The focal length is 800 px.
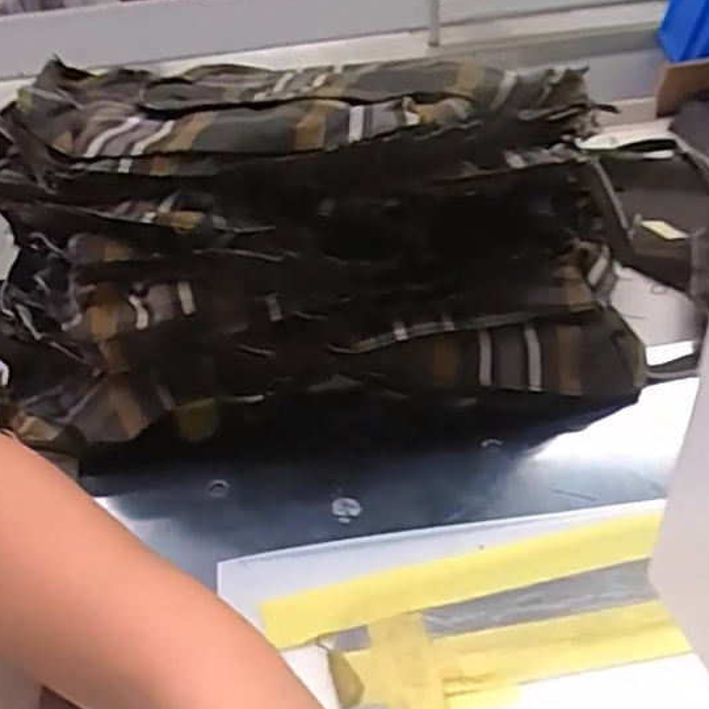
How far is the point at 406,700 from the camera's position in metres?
0.315

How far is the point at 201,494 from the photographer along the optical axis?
0.412 m

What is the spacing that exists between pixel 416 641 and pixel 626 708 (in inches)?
3.26

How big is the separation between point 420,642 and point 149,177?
0.826 feet

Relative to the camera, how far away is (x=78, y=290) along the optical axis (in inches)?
16.37

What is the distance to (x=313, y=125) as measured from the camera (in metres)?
0.380

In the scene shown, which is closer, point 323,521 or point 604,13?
point 323,521

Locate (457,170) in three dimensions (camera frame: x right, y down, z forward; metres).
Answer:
(0.050, -0.091, 0.393)

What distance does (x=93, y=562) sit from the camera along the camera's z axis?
0.893 feet

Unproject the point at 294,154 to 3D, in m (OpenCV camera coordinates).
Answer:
(-0.028, -0.094, 0.373)

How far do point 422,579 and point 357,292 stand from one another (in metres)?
0.139

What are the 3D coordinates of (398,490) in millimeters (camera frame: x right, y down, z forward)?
(22, 69, 410)

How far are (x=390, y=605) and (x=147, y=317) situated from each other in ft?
0.602

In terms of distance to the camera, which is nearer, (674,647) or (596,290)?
(674,647)

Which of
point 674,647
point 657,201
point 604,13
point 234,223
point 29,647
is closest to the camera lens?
point 29,647

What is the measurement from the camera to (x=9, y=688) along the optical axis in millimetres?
335

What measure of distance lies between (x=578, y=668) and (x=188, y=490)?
0.205 meters

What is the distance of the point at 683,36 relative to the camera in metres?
1.088

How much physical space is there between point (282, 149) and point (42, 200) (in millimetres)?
155

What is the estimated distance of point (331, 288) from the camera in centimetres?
38.8

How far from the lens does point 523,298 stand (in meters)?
0.439

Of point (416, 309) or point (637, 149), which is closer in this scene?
point (416, 309)

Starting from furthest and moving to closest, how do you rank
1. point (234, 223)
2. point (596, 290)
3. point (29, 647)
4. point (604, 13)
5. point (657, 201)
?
point (604, 13), point (657, 201), point (596, 290), point (234, 223), point (29, 647)
